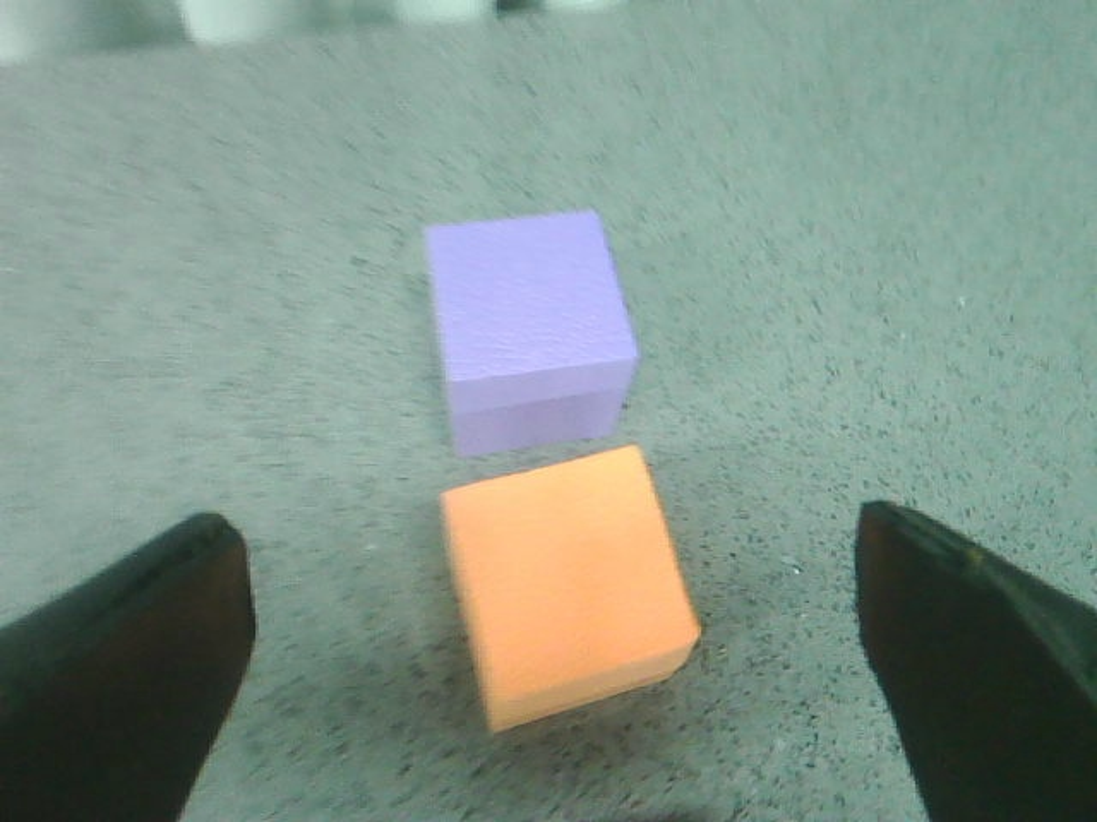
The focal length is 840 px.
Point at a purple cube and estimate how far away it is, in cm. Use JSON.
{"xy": [539, 346], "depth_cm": 26.8}
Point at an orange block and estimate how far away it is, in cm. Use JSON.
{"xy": [576, 608], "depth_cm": 22.7}
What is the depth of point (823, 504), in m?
0.31
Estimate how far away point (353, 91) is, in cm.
39.8
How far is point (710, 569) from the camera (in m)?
0.30
